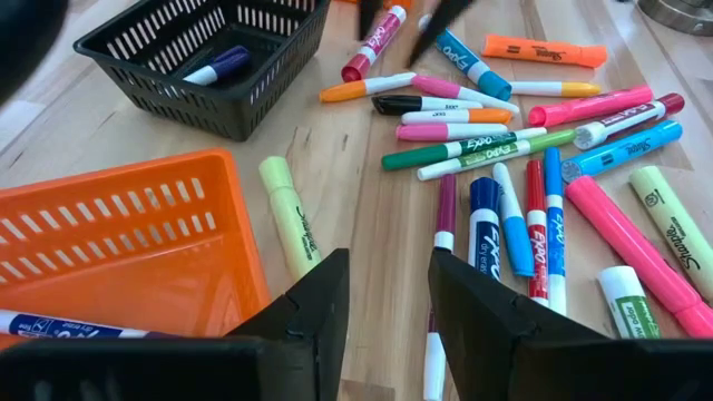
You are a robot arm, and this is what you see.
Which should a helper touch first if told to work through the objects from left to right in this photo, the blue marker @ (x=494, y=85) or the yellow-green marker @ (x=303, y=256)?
the yellow-green marker

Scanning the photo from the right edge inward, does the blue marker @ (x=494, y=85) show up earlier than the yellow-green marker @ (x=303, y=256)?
yes

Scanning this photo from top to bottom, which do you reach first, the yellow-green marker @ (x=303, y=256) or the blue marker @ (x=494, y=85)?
the blue marker

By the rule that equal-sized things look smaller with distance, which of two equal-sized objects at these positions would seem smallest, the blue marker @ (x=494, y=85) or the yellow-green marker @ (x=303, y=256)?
the blue marker

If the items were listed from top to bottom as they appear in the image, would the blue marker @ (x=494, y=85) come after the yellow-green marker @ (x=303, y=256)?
no

